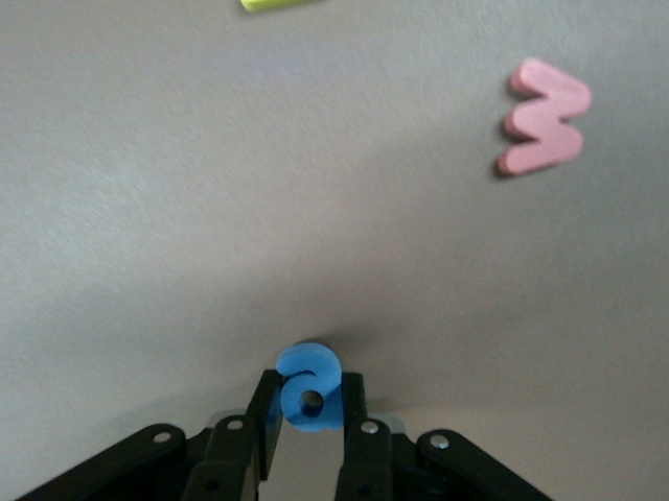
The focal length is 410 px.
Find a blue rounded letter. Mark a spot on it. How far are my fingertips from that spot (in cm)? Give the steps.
Where the fingertips would meet: at (312, 407), depth ≈ 16.4 cm
Blue rounded letter: at (308, 385), depth ≈ 14.9 cm
Ahead = object depth - fingertip depth = 14.9 - 16.4 = -1.5 cm
Right of the fingertips ≈ 0.0 cm
Down from the fingertips ≈ -1.4 cm
Distance = √(ahead² + right² + down²) = √((-1.5)² + 0.0² + (-1.4)²) = 2.1 cm
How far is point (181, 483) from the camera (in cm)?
10.6
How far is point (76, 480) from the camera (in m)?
0.092
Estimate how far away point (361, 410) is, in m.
0.131
